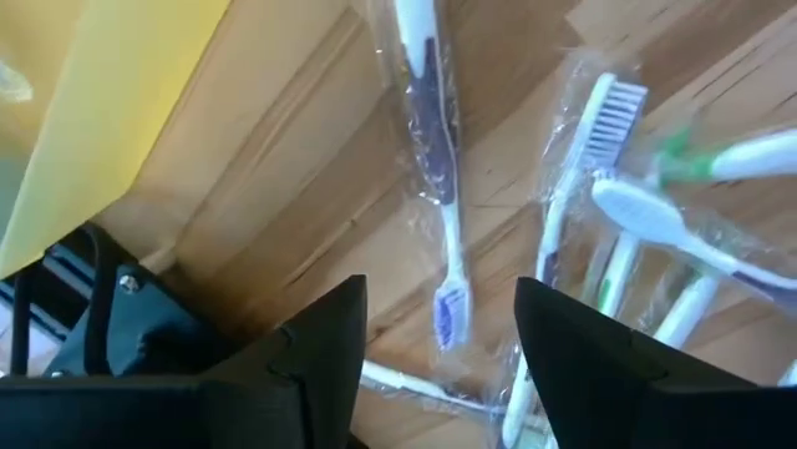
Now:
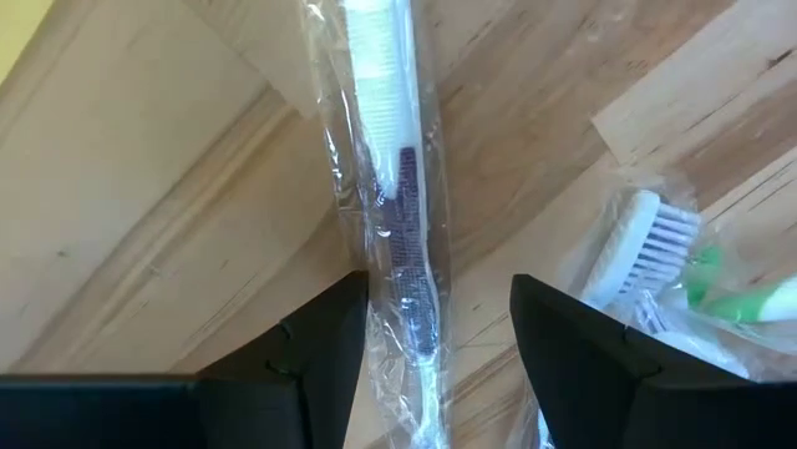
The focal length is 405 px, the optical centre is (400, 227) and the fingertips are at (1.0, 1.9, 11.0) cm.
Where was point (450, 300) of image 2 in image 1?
[469, 165]
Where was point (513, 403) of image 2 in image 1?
[524, 267]
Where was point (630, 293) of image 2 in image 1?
[593, 157]
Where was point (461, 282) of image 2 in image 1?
[475, 151]
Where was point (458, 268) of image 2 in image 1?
[472, 140]
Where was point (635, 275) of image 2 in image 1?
[595, 138]
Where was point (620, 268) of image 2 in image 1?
[583, 133]
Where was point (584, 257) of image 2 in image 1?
[559, 128]
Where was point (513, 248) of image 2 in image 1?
[509, 125]
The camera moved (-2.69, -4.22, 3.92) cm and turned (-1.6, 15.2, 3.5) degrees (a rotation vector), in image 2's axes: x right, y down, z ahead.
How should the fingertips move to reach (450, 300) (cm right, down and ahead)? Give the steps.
In image 1: (469, 165)
Lens distortion: small
Without the rotation = (469, 165) rotated by (1.6, -15.2, -3.5) degrees = (357, 153)
Disparity in y = 153 - 300 = -147 px
Pixels from centre = 153 - 227 = -74 px
Depth = (focal length * move down - pixels from centre * move ahead) / disparity = (405 * (-4.22) - (-74) * 3.92) / (-147) = (-1709.1 - (-290.08)) / (-147) = -1419.02 / (-147) = 9.7 cm
Right of the camera = (x - centre x) * depth / focal length = (450 - 400) * 9.7 / 405 = 1.2 cm
Down from the camera = (y - centre y) * depth / focal length = (300 - 227) * 9.7 / 405 = 1.7 cm
Offset = (right, down, depth) - fingertips = (1.2, 1.7, 9.7) - (1.0, 1.9, 11.0) = (0.2, -0.2, -1.3) cm
Between the fingers? yes
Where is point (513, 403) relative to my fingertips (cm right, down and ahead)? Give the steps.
In image 1: (524, 267)
Lens distortion: small
Without the rotation = (524, 267) rotated by (1.6, -15.2, -3.5) degrees = (415, 250)
Disparity in y = 250 - 403 = -153 px
Pixels from centre = 250 - 227 = 23 px
Depth = (focal length * move down - pixels from centre * move ahead) / disparity = (405 * (-4.22) - 23 * 3.92) / (-153) = (-1709.1 - 90.16) / (-153) = -1799.26 / (-153) = 11.8 cm
Right of the camera = (x - centre x) * depth / focal length = (513 - 400) * 11.8 / 405 = 3.3 cm
Down from the camera = (y - centre y) * depth / focal length = (403 - 227) * 11.8 / 405 = 5.1 cm
Offset = (right, down, depth) - fingertips = (3.3, 5.1, 11.8) - (1.0, 1.9, 11.0) = (2.3, 3.2, 0.8) cm
Between the fingers? no
